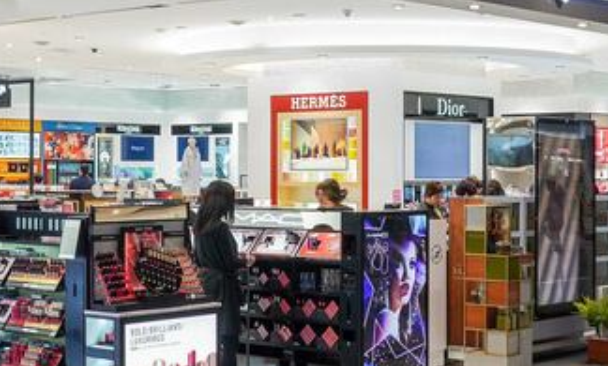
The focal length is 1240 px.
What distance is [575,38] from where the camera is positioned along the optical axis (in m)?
17.5

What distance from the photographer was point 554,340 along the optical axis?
1118 centimetres

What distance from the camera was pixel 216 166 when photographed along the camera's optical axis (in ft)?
93.5

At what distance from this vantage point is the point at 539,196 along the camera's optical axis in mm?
10842

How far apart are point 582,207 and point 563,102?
37.2 ft

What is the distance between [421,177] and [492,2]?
33.2 ft

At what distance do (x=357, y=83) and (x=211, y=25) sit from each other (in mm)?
4058

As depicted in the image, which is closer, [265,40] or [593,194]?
[593,194]

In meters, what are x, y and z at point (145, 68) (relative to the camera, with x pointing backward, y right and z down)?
(-20.10, -2.58, -1.86)

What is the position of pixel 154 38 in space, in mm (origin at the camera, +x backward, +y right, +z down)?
(-16040, -1933, -1872)

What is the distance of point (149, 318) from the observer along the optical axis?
676cm

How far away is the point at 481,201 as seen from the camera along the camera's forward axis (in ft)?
32.5

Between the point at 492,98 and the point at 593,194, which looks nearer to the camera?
the point at 593,194

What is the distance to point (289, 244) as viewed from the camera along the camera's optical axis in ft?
27.8

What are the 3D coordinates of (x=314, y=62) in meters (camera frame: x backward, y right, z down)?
(-18.65, 0.15, -1.80)

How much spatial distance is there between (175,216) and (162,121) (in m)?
21.8

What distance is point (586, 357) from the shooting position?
10937 mm

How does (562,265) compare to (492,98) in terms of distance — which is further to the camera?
(492,98)

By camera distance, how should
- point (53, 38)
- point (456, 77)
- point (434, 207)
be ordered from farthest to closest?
point (456, 77), point (53, 38), point (434, 207)

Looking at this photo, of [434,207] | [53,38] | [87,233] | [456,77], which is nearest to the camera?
[87,233]

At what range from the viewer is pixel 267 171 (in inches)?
772

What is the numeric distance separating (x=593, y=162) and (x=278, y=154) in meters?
8.40

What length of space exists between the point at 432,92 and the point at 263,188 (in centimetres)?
308
